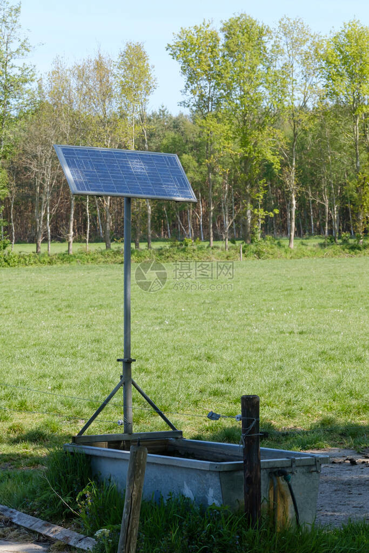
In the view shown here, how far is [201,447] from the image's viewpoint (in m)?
11.7

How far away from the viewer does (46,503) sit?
34.6 ft

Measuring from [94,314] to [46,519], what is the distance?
2545cm

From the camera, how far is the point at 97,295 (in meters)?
44.6

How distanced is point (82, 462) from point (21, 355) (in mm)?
13229

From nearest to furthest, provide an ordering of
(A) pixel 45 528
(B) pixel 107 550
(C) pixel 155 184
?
(B) pixel 107 550, (A) pixel 45 528, (C) pixel 155 184

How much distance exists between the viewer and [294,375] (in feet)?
68.3

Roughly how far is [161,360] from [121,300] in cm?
1839

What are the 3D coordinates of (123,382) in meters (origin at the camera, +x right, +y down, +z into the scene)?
(-0.60, 1.03, 12.22)

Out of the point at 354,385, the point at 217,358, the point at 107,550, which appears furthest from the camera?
the point at 217,358

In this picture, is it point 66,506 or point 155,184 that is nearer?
point 66,506

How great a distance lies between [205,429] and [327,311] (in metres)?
20.3

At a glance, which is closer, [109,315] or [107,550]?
[107,550]

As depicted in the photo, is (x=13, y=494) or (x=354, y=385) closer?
(x=13, y=494)

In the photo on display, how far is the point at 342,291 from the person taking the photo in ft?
145

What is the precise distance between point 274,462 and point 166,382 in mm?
10844

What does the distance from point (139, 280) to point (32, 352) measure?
3689cm

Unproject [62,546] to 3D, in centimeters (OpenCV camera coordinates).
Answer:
(-89, 198, 912)

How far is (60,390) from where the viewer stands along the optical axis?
19.0 m

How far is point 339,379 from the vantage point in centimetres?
2005

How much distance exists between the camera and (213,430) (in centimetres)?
1567

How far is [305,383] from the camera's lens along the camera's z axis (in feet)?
64.8

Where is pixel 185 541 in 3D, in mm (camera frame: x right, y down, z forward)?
(7, 1736, 8180)
